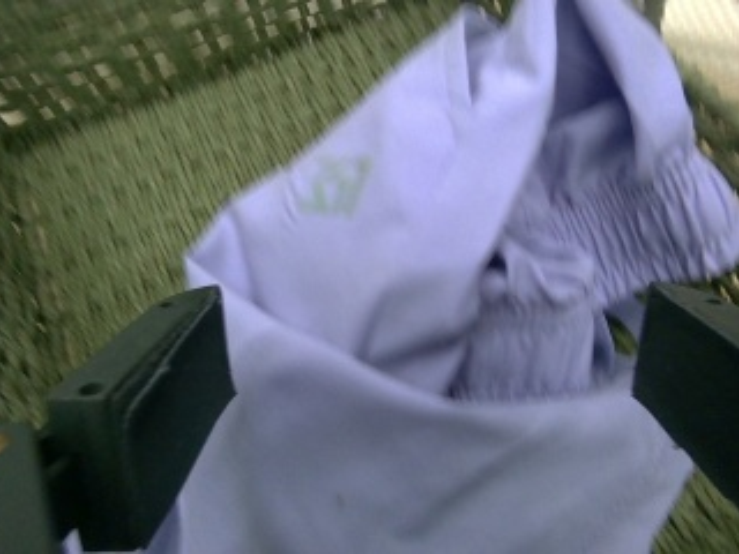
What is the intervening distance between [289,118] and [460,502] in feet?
0.639

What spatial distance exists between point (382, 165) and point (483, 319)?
0.045 meters

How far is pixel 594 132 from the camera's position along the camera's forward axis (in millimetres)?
141

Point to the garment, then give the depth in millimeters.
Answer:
[414, 266], 112 millimeters

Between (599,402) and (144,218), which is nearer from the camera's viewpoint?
(599,402)

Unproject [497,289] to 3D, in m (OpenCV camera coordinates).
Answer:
(0.031, 0.003, 0.120)

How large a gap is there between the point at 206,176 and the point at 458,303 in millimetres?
168

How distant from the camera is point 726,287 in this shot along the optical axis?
0.189 m

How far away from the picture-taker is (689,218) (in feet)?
0.457

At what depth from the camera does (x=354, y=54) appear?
0.266 m

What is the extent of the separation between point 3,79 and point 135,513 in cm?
24.4

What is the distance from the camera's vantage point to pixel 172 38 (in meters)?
0.241

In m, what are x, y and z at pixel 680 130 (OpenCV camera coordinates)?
(0.082, -0.039, 0.129)

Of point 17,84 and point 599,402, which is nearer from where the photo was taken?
point 599,402

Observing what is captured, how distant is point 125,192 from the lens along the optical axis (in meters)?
0.237

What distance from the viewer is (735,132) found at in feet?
0.529

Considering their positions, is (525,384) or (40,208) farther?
(40,208)

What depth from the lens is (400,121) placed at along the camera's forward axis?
123 millimetres
